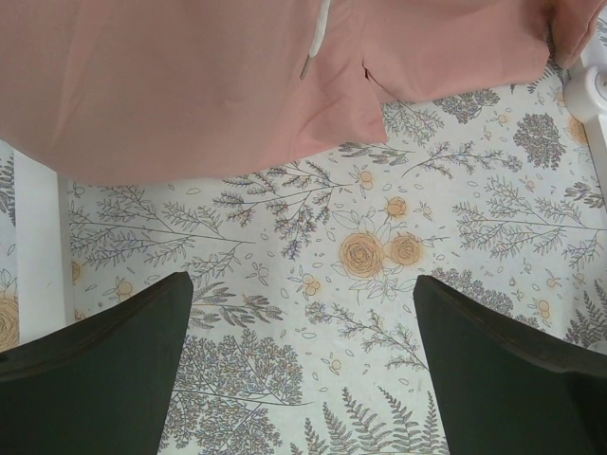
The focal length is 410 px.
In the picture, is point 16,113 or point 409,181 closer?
point 16,113

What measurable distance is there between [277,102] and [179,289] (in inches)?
5.98

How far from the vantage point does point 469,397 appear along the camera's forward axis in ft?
0.326

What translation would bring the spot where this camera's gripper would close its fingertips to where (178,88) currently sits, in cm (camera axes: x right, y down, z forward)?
(-5.9, -8.6, 4.4)

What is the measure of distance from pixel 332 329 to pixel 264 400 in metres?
0.076

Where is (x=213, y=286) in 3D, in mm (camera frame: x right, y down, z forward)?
(-71, 47, 323)

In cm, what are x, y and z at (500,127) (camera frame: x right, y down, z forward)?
(19.8, -10.1, 40.6)

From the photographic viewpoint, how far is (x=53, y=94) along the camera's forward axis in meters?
0.173

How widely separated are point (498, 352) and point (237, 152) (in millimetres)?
224

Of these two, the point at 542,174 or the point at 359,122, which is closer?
the point at 359,122

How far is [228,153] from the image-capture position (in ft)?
0.881

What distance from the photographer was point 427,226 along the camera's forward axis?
1.203 feet

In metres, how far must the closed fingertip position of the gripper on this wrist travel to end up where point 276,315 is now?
0.185

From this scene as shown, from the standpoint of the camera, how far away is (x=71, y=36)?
15.5cm

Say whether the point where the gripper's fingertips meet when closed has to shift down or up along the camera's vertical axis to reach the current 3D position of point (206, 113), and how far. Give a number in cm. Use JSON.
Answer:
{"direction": "up", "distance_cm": 7.9}

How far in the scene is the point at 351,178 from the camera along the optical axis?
0.365 metres

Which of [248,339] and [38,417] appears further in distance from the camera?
[248,339]

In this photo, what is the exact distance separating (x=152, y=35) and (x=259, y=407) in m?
0.259

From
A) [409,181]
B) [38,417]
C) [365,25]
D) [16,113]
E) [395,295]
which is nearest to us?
[38,417]

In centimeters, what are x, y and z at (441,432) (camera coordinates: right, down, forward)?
(11.3, 16.7, 32.7)

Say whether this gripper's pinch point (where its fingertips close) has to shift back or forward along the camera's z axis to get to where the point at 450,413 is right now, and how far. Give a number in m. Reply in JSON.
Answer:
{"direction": "back", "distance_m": 0.037}

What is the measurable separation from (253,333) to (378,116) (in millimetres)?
202

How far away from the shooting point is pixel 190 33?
0.164 meters

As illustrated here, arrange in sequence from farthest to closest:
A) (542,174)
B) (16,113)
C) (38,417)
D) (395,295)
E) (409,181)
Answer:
(542,174)
(409,181)
(395,295)
(16,113)
(38,417)

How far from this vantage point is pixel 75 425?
0.076 meters

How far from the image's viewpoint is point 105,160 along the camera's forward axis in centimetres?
22.9

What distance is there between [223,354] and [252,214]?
0.113 meters
